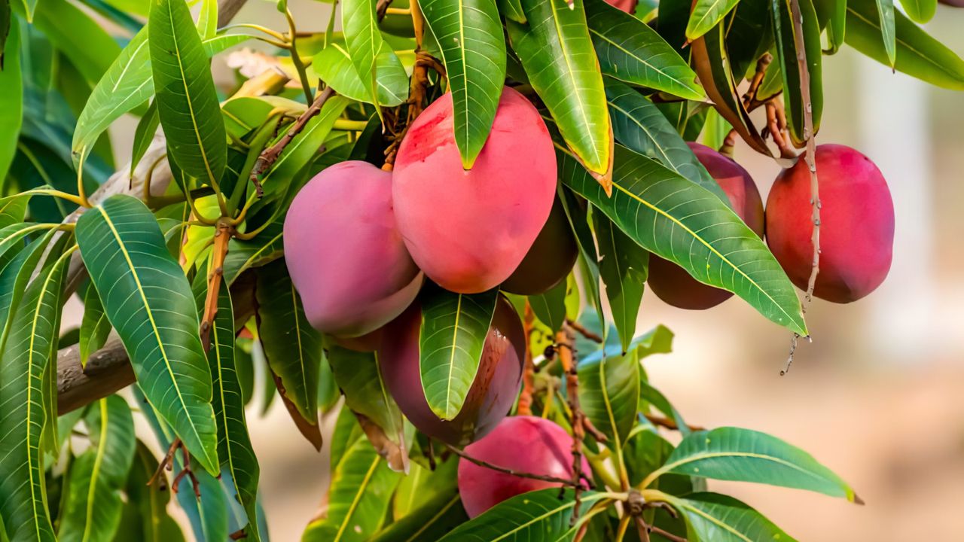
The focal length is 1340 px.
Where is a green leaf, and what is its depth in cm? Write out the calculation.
Pixel: (151, 316)
Edge pixels: (105, 201), (215, 473)
Size in the image = √((215 − 105)² + (473 − 201)²) = 293 px
Real size ≈ 14.8 cm
Distance from the camera = focal length × real size / size in the image = 1340 × 14.8 / 293 = 67.7 cm
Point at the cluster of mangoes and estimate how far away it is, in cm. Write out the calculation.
Pixel: (526, 252)
Edge pixels: (299, 290), (892, 223)
Size in the image = √((892 − 299)² + (290 − 223)²) = 597 px
Real size ≈ 31.8 cm
Distance from the camera = focal length × real size / size in the image = 1340 × 31.8 / 597 = 71.4 cm
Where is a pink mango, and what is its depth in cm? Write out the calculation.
Pixel: (475, 198)
Edge pixels: (440, 284), (512, 89)
Size in the image = √((512 − 440)² + (284 − 89)²) = 208 px
Real size ≈ 10.3 cm
Distance from the camera = focal length × real size / size in the image = 1340 × 10.3 / 208 = 66.4 cm
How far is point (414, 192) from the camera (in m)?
0.665
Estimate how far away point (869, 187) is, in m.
0.781
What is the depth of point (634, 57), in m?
0.719
